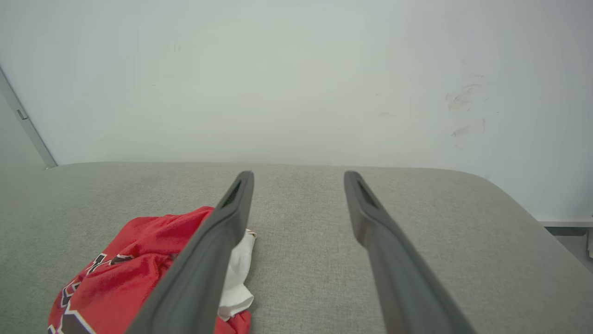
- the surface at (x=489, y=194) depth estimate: 40.1 cm.
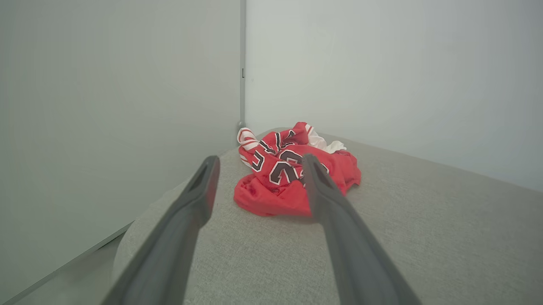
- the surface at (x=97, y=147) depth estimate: 48.2 cm.
